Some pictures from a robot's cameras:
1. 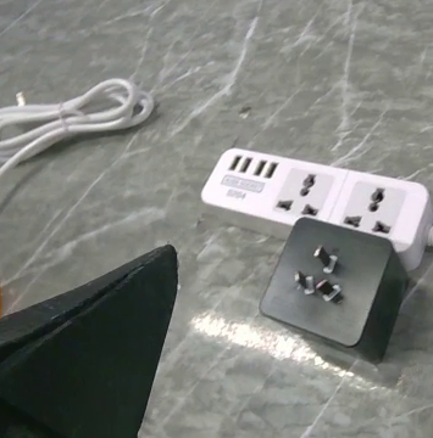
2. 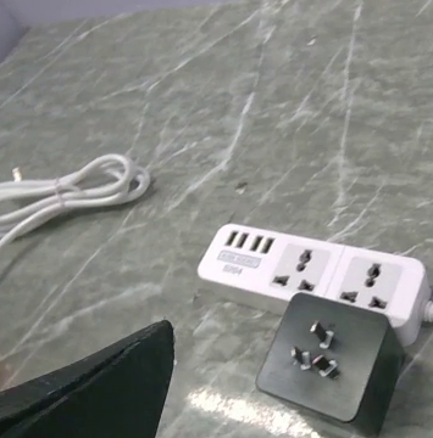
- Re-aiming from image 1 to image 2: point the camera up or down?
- up
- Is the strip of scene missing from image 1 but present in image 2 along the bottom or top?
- top
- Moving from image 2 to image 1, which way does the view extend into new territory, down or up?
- down
